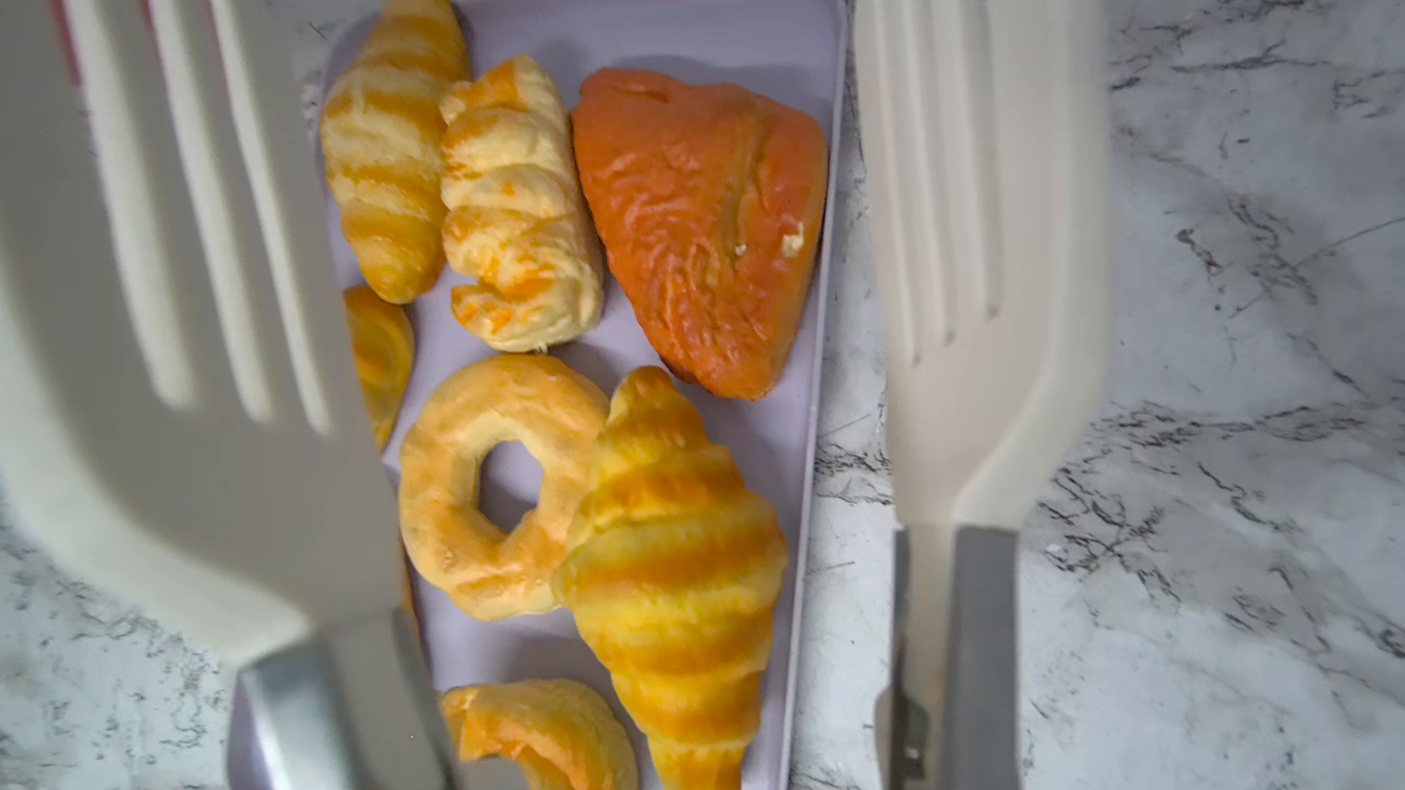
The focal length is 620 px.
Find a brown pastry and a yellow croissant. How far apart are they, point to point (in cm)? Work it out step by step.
Brown pastry: pixel (699, 159), depth ≈ 22.3 cm
Yellow croissant: pixel (669, 580), depth ≈ 19.9 cm
Offset across the image ≈ 13.6 cm
Depth offset = 22.3 − 19.9 = 2.4 cm
Straight-line distance = √(offset across the image² + depth offset²) = √(13.6² + 2.4²) = 13.8 cm
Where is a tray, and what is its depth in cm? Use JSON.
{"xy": [749, 20], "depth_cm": 27.0}
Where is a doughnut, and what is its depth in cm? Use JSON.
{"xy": [514, 398], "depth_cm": 25.6}
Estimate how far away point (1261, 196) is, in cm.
21.5
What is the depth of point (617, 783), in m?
0.23
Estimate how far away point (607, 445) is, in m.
0.22
